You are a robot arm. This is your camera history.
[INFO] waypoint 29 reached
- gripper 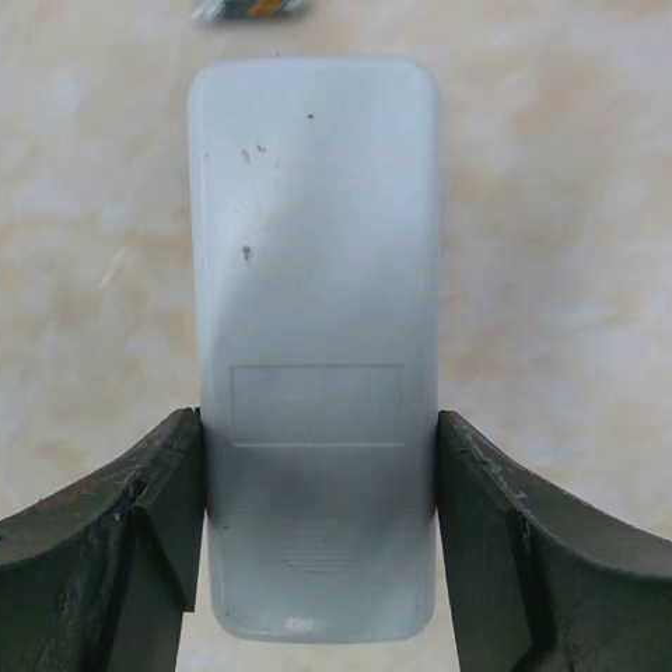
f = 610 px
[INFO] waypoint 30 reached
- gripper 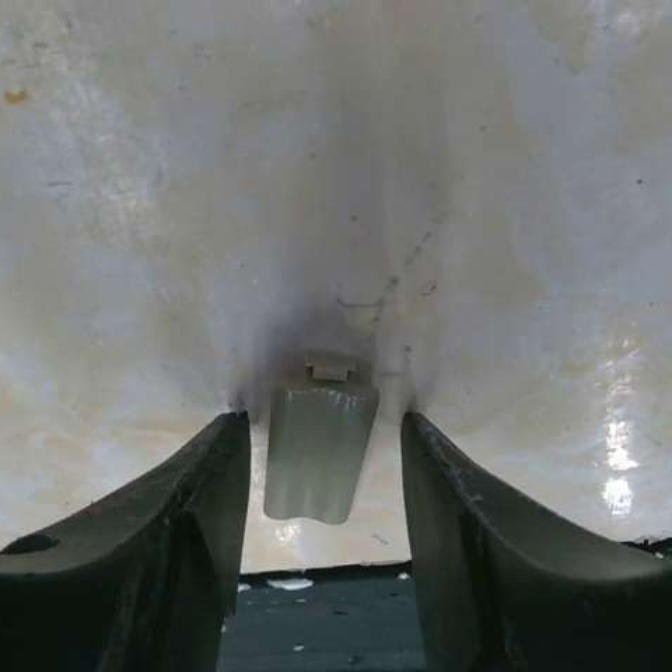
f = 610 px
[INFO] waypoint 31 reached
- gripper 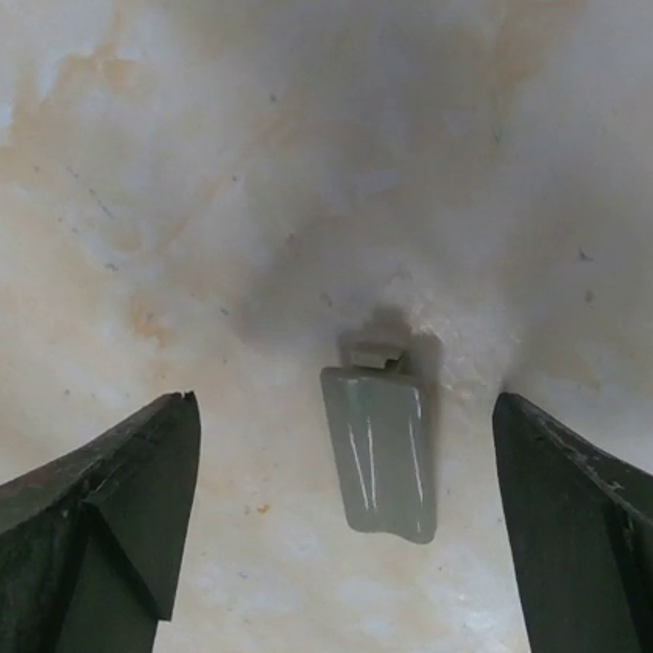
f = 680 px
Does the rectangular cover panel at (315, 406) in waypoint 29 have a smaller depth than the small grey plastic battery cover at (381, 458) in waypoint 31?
Yep
